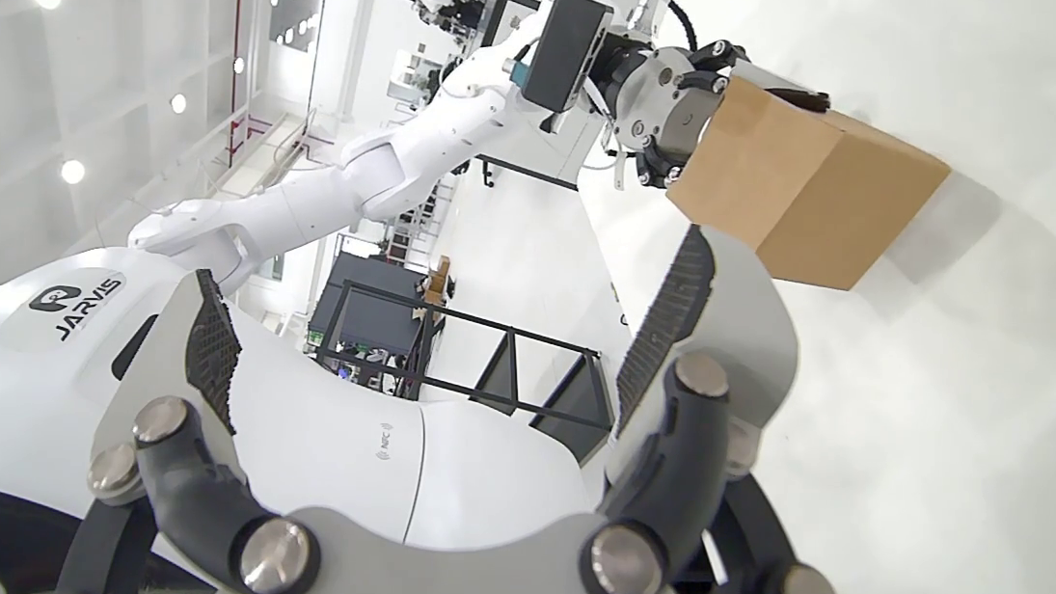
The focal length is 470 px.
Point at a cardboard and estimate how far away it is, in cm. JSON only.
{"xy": [820, 192], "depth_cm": 21.2}
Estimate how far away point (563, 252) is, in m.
2.74
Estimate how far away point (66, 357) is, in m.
0.32
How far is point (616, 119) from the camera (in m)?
0.36
